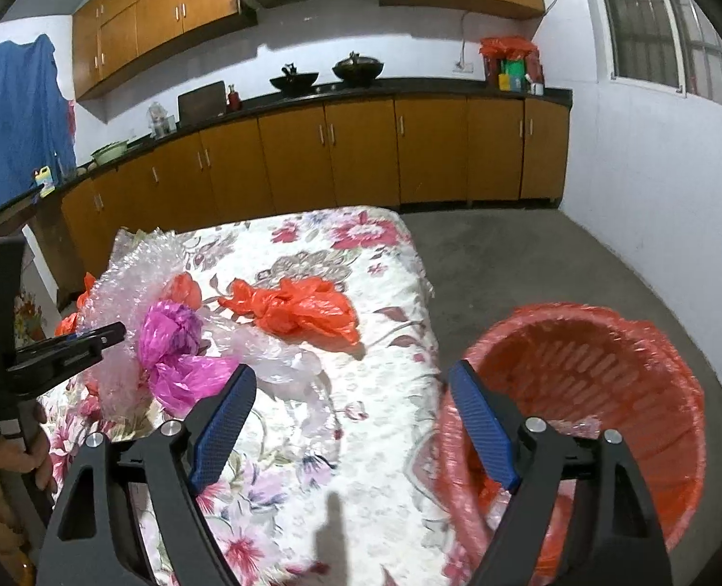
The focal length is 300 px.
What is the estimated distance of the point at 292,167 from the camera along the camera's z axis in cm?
155.8

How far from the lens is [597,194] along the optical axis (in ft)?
4.169

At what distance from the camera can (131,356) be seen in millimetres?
200

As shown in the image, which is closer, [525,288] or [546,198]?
[525,288]

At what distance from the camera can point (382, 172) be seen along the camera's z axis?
62.88 inches

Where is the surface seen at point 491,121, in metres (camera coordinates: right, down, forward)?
(0.761, -0.986, 1.393)

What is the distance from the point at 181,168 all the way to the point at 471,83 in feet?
6.810

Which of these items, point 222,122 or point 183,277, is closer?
point 183,277

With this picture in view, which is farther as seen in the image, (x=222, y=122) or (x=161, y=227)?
(x=161, y=227)

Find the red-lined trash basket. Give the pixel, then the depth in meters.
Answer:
[595,359], 0.256 meters

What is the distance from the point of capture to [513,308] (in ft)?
3.325

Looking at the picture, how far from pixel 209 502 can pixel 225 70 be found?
245.4 cm

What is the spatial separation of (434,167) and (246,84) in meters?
1.490

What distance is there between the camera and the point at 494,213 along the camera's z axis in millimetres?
1692

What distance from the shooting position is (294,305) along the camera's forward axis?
25.8cm

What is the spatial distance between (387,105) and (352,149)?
319mm

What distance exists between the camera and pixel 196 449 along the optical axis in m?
0.065

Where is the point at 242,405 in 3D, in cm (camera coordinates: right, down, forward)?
(-4.3, 4.1, 9.7)
